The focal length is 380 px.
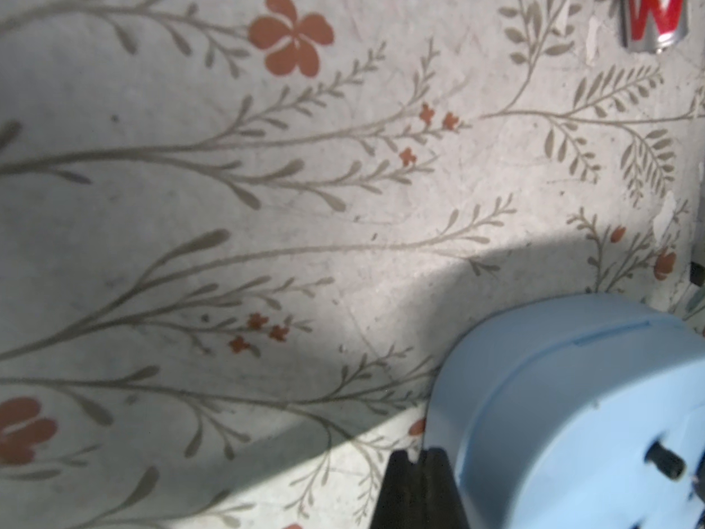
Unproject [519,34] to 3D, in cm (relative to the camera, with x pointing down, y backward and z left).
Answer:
(-4.9, -8.0, -3.8)

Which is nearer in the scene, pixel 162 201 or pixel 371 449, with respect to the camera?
pixel 162 201

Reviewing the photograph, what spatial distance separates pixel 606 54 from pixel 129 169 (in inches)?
4.36

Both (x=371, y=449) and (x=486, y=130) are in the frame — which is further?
(x=371, y=449)

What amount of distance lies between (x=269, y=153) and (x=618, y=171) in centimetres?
9.8

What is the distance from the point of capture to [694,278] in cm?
12.7

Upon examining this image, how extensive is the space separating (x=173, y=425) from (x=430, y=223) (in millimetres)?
70

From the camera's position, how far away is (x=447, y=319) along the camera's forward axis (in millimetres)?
101

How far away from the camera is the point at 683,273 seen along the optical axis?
0.126 metres

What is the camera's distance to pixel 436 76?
79 millimetres

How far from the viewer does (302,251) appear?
83 millimetres

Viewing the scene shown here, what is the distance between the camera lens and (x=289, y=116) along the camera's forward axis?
0.074 metres

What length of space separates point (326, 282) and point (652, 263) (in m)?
0.116

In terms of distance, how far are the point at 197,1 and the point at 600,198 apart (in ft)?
0.352

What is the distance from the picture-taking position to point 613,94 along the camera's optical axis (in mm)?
92

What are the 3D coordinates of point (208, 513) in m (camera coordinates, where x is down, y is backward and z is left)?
(0.056, -0.099, 0.033)

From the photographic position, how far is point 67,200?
0.070 meters

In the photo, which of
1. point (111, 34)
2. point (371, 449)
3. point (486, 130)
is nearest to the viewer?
point (111, 34)

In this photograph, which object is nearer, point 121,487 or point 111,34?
point 111,34

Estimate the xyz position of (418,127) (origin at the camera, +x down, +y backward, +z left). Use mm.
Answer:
(-28, -81, -15)

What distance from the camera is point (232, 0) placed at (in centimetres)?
6.6

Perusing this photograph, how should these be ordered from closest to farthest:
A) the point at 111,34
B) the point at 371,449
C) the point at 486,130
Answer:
1. the point at 111,34
2. the point at 486,130
3. the point at 371,449

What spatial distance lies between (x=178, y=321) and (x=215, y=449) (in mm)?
32
